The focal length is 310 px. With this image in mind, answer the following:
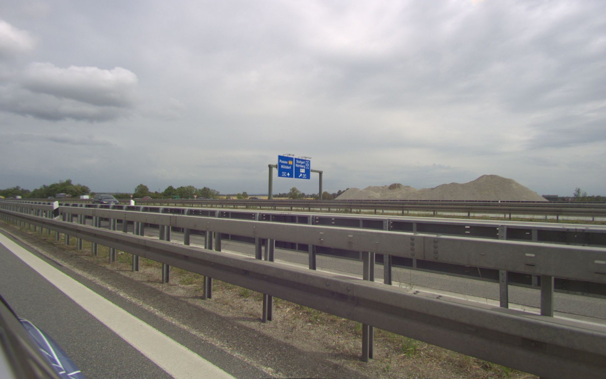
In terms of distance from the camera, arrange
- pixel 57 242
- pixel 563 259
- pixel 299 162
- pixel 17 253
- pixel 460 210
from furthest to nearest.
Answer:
pixel 299 162 > pixel 460 210 > pixel 57 242 > pixel 17 253 > pixel 563 259

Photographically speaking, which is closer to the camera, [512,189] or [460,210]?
[460,210]

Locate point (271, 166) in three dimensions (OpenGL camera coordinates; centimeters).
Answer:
(-477, 375, -5668)

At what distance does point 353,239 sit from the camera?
1036 cm

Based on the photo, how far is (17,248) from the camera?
29.1 feet

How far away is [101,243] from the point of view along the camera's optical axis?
33.8 ft

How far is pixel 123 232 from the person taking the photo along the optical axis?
12.2 meters

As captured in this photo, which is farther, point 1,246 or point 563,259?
point 1,246

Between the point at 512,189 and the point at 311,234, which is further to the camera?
the point at 512,189

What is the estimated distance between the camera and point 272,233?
12075mm

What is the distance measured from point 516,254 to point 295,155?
5438cm

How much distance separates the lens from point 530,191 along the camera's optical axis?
2701 inches

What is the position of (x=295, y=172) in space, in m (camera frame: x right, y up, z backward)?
(-0.62, 2.96, -61.57)

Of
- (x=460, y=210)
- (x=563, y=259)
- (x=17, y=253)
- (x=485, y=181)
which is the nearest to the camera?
(x=563, y=259)

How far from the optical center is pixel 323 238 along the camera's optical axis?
10.6m

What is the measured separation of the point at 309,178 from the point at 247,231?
5205 centimetres

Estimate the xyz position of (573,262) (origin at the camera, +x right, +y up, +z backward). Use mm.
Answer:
(5759, -1513, -6595)

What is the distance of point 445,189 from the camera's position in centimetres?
7829

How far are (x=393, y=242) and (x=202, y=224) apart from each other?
33.3 ft

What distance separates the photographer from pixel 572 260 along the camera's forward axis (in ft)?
22.3

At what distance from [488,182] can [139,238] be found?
3162 inches

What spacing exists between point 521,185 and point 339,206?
66138 millimetres

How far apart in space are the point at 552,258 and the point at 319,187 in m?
61.4
